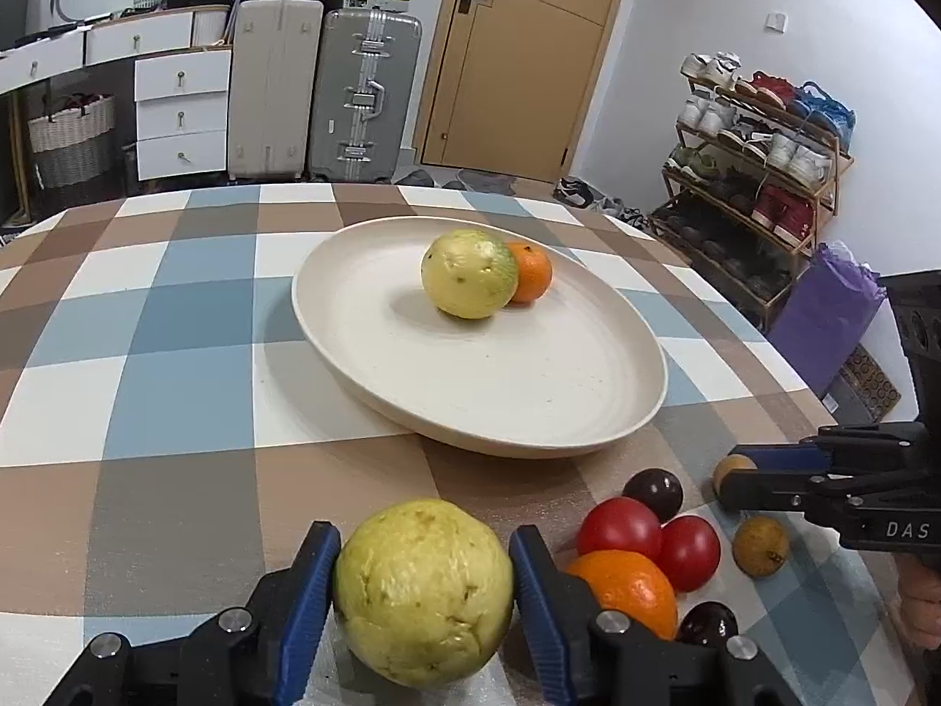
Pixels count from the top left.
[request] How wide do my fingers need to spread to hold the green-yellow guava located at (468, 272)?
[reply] 4.9 cm wide.
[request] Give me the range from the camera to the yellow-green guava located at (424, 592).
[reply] Depth: 9.0 cm.
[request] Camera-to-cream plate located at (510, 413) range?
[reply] The cream plate located at (510, 413) sits about 19.8 cm away.
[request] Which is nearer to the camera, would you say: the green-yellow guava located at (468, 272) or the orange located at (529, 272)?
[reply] Going with the green-yellow guava.
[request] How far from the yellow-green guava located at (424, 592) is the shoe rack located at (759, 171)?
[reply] 178.2 cm
